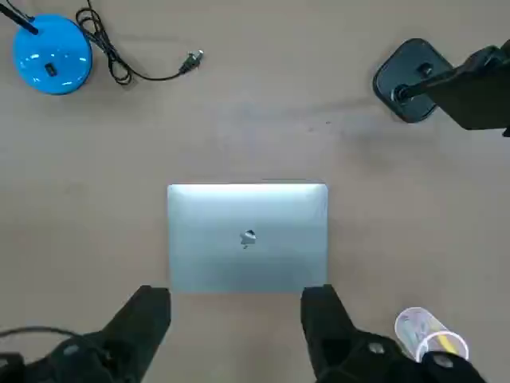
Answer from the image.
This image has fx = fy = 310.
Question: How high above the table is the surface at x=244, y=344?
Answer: 0.000m

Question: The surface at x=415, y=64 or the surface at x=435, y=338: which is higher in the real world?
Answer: The surface at x=435, y=338

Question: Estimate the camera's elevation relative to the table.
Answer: 0.589m

